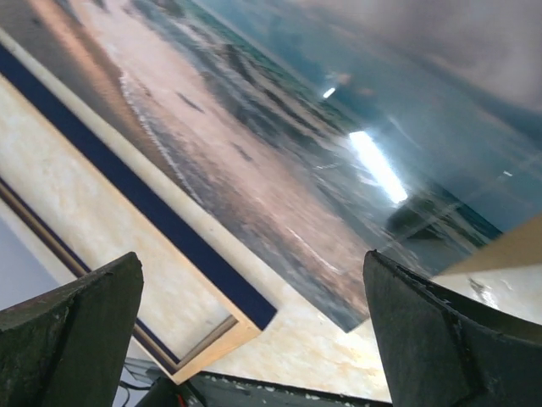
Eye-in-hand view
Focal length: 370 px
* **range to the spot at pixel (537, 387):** 0.06 metres
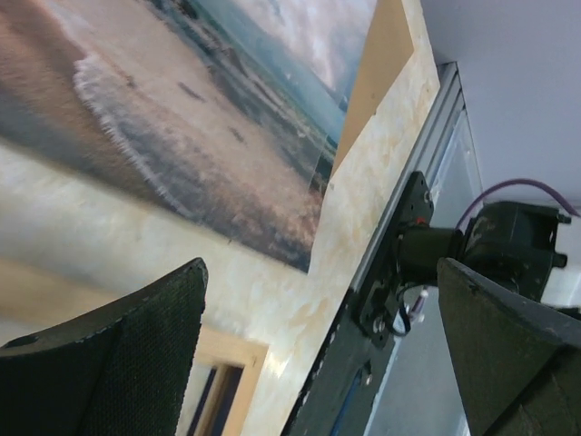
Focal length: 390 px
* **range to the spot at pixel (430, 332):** 0.52 metres
